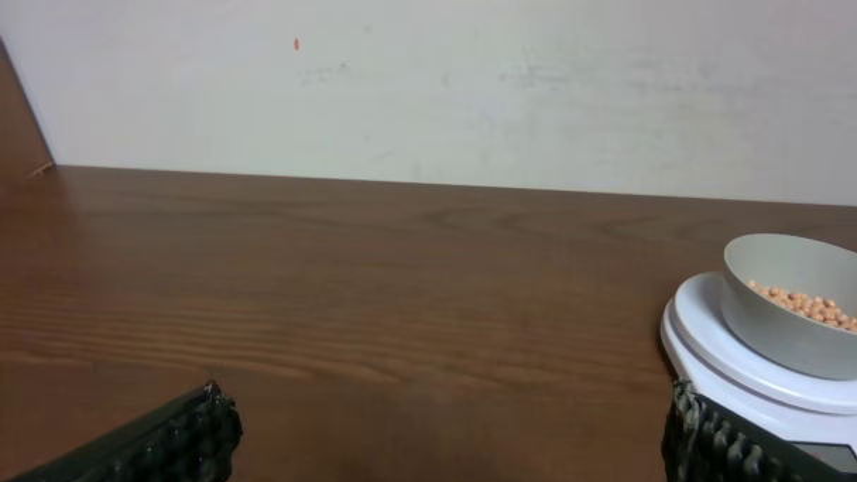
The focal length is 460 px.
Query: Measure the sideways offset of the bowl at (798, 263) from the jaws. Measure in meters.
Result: Approximately 0.265 m to the right.
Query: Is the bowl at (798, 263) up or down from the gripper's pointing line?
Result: For pointing at the bowl at (798, 263), the required vertical shift in gripper coordinates is down.
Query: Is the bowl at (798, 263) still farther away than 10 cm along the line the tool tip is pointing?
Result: Yes.
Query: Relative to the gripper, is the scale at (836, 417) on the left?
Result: No.
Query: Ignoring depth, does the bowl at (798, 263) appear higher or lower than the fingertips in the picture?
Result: In the picture, the bowl at (798, 263) appears higher than the fingertips.
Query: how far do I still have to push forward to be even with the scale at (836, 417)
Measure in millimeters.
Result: About 130 mm.
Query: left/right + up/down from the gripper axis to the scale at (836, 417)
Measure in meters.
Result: Move 0.227 m to the right and 0.133 m down.
